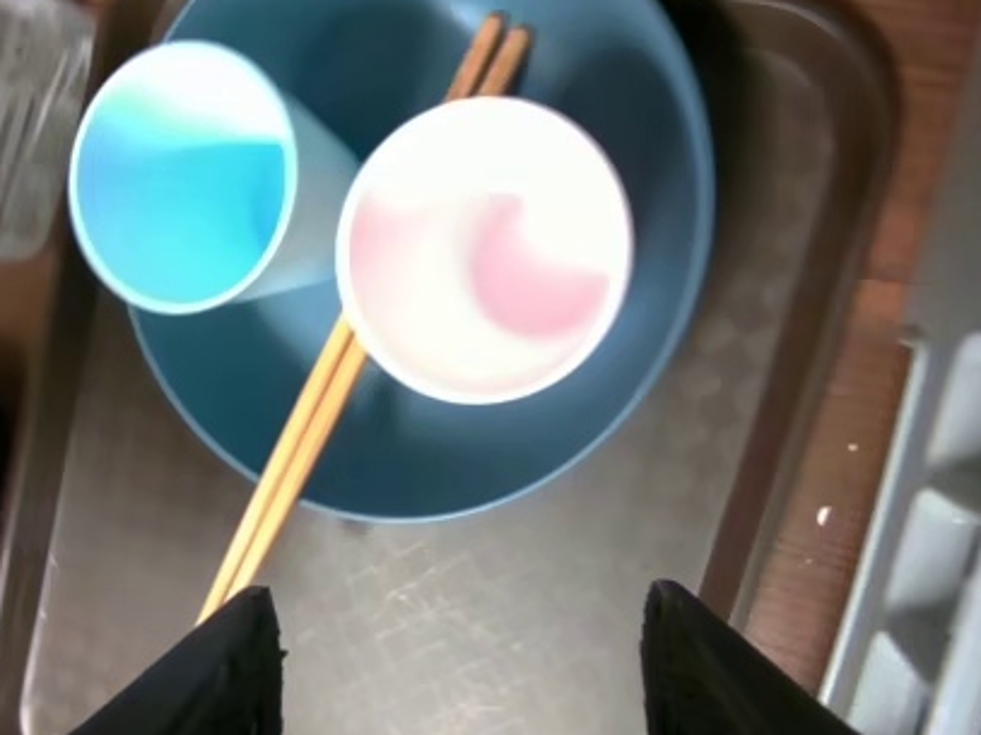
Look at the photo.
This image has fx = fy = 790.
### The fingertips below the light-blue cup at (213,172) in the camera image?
Yes.

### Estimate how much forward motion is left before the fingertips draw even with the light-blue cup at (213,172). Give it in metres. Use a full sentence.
Looking down the gripper's axis, the fingertips are behind the light-blue cup at (213,172) by 0.212 m.

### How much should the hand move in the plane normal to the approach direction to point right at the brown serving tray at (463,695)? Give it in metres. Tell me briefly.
The gripper should go 0.007 m right and 0.171 m down.

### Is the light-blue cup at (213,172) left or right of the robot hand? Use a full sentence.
The side of the gripper that the light-blue cup at (213,172) is on is the left.

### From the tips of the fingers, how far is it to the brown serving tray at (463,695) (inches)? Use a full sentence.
The distance separating the brown serving tray at (463,695) from the fingertips is 8.9 in.

